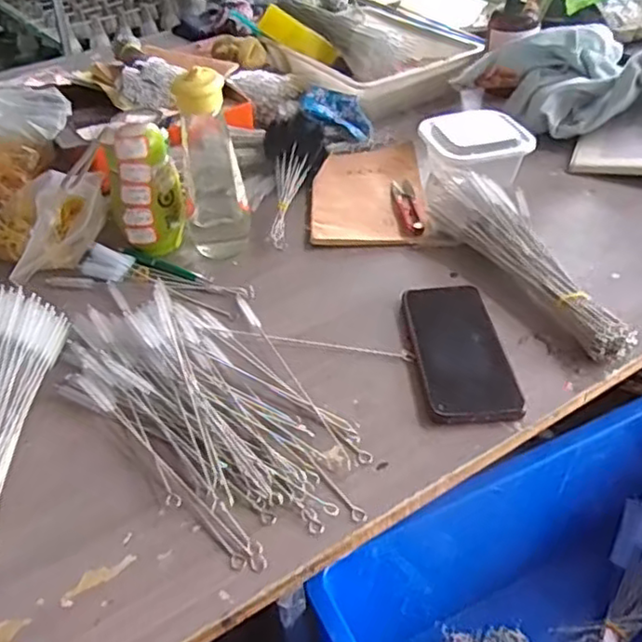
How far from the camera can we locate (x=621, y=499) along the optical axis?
831 millimetres

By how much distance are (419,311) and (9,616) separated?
1.367 ft

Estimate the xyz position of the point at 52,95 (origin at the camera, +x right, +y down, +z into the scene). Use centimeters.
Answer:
(-35.9, -30.2, 83.2)

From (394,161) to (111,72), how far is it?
45.9 centimetres

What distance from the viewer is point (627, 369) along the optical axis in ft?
1.95

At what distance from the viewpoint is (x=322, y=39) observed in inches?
41.87

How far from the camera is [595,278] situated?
2.212 ft

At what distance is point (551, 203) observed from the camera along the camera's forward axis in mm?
790

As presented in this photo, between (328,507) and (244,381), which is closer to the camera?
(328,507)

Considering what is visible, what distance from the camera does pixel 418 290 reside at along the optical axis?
0.66 m

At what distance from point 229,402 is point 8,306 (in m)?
0.22

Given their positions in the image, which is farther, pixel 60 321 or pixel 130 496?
pixel 60 321

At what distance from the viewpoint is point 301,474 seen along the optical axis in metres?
0.51

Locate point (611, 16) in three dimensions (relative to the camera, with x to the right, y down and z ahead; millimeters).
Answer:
(465, -490, 1057)

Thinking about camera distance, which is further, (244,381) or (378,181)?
(378,181)

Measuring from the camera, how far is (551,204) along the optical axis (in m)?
0.79

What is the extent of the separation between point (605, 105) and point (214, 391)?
64.0cm

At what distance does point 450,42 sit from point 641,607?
2.774ft

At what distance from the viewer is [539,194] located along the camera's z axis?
2.632 ft

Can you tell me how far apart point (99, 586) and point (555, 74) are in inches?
32.15

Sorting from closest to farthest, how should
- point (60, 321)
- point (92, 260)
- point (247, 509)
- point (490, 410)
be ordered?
point (247, 509), point (490, 410), point (60, 321), point (92, 260)

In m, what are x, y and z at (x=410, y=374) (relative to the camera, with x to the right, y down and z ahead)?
(0.078, 0.046, 0.589)

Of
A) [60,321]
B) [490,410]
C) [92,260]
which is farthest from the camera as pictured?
[92,260]
